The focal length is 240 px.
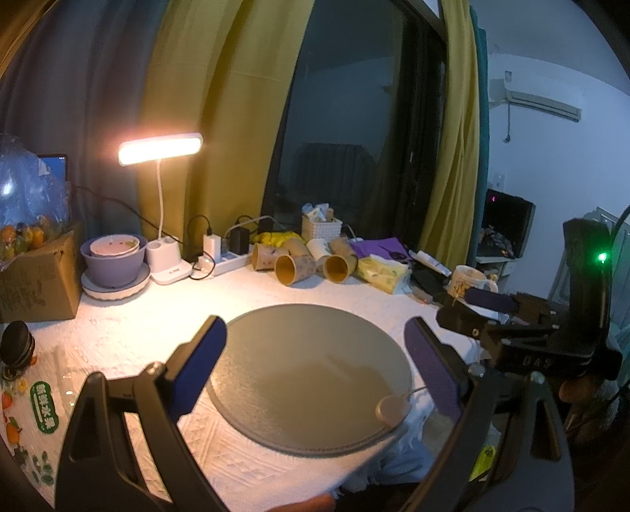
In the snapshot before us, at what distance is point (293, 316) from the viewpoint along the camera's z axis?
0.449 meters

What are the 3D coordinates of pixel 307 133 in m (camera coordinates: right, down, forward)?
(-0.023, -0.426, 0.778)

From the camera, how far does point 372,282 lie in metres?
0.611

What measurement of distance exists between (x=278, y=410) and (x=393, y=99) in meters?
1.426

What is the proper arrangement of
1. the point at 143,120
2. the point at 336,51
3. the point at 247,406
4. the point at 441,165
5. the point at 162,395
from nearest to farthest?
the point at 162,395, the point at 247,406, the point at 143,120, the point at 336,51, the point at 441,165

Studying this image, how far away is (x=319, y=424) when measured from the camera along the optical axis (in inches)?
9.24

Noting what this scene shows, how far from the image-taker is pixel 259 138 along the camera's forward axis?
561 millimetres

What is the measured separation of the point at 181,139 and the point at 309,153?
1.824 ft

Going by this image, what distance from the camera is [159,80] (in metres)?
0.322

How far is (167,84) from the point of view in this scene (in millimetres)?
338

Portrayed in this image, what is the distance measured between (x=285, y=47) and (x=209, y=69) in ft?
0.671

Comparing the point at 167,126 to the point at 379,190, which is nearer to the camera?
the point at 167,126

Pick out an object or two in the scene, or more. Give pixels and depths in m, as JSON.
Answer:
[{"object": "round grey mat", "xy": [311, 378], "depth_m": 0.306}]

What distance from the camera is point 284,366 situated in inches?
12.75

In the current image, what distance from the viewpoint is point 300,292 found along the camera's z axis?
21.39 inches

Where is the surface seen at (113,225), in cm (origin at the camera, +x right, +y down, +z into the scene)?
(-48.1, -6.9, 42.8)

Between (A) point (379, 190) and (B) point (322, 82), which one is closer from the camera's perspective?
(B) point (322, 82)

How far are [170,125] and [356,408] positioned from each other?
606 millimetres
